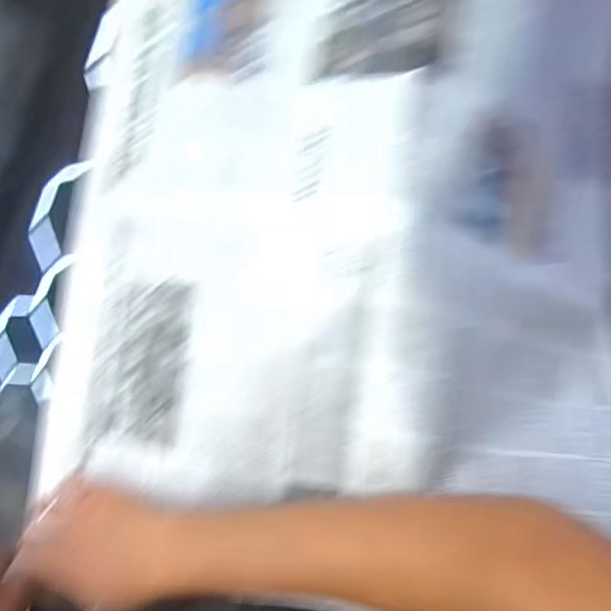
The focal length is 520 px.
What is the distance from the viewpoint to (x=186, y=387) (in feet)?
1.359

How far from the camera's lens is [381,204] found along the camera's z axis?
414mm

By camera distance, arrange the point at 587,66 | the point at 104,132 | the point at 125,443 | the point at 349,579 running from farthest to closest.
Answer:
1. the point at 587,66
2. the point at 104,132
3. the point at 125,443
4. the point at 349,579

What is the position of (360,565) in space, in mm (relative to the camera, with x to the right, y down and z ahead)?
(31, 154, 288)

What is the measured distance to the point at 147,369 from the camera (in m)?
0.444

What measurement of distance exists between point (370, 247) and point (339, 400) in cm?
11.8

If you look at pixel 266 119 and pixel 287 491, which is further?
pixel 266 119

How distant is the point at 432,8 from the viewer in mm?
444

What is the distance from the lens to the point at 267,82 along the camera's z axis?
0.464 meters

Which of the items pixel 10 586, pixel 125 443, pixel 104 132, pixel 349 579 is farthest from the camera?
pixel 104 132

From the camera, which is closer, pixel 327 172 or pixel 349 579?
pixel 349 579

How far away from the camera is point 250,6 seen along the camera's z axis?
0.488 m

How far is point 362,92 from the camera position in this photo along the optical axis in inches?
17.46

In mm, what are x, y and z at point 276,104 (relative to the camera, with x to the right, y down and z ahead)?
(-27, -155, 457)

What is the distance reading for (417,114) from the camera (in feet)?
1.377

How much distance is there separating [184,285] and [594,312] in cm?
36.4

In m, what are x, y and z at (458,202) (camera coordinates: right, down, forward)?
(0.113, -0.072, 0.425)

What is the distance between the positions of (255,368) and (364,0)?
30.3 cm

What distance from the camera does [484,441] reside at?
39.9 centimetres

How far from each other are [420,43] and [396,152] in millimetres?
87

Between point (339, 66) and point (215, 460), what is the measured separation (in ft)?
1.075

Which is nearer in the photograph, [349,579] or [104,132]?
[349,579]

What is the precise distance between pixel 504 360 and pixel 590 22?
326 millimetres
